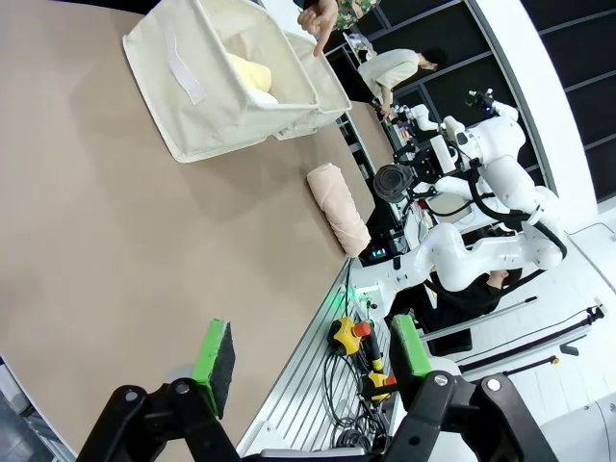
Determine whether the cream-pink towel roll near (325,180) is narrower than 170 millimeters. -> yes
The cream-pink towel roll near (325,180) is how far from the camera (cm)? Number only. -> 74.4
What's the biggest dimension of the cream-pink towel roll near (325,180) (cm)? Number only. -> 21.5
